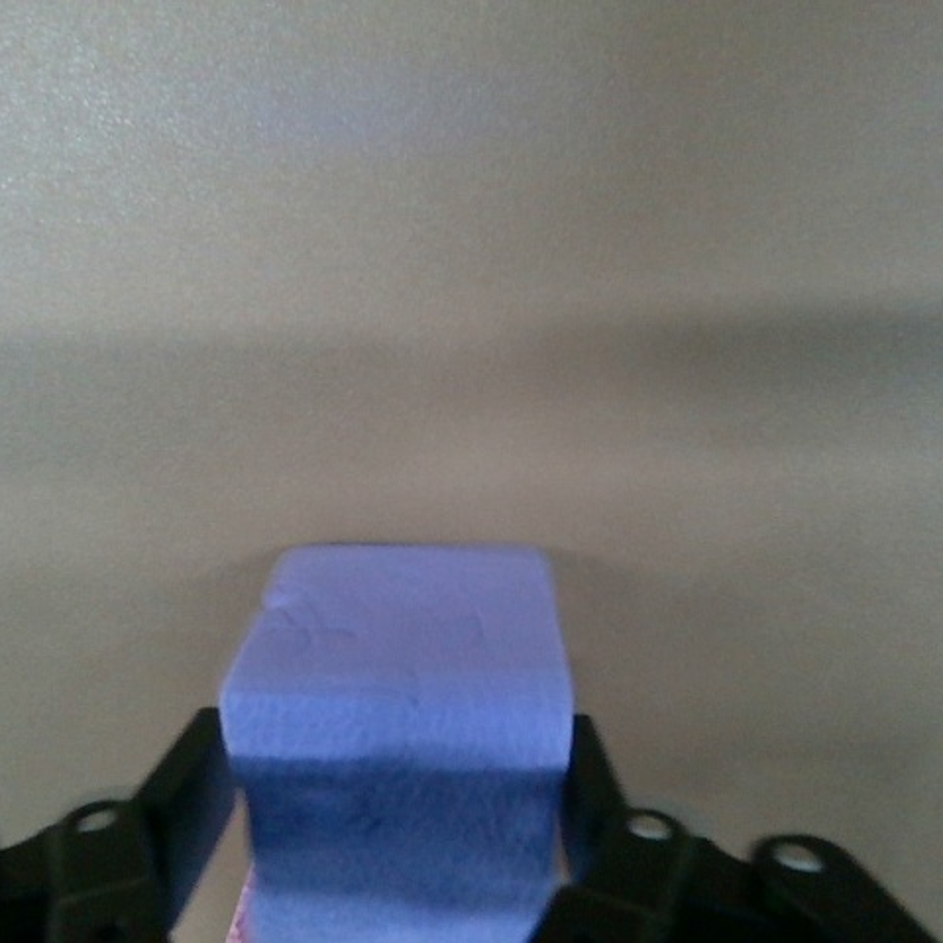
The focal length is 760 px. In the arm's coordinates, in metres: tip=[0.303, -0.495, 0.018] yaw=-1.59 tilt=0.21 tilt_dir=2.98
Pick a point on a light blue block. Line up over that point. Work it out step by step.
Light blue block: pixel (395, 686)
Spot straight below the gripper: (394, 767)
Error right in the image ≈ 0.005 m
Error up in the image ≈ 0.041 m
Image right, in the arm's axes = (cos(yaw), sin(yaw)) = (cos(-1.59), sin(-1.59)) = (-0.019, -1.000)
Image up, in the arm's axes = (-sin(yaw), cos(yaw)) = (1.000, -0.019)
Move = error right × image right + error up × image up = 0.005 × (-0.019, -1.000) + 0.041 × (1.000, -0.019) = (0.041, -0.006) m
Target = tip + move = (0.303, -0.495) + (0.041, -0.006) = (0.344, -0.501) m
Length of the move = √(0.041² + (-0.006)²) = 0.041 m
Already lined up (within 0.02 m)? 0.041 ≥ 0.02, so no
